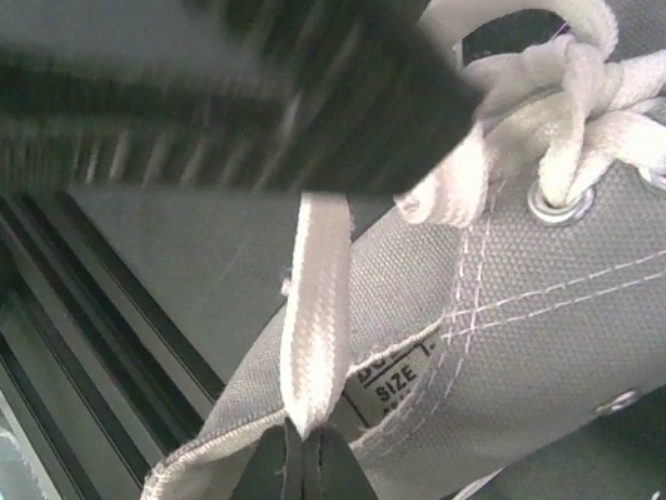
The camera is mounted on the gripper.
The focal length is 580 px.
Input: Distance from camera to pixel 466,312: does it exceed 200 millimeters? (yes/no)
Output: No
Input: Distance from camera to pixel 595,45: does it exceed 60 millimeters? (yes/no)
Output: Yes
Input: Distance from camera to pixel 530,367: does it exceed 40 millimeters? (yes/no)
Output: Yes
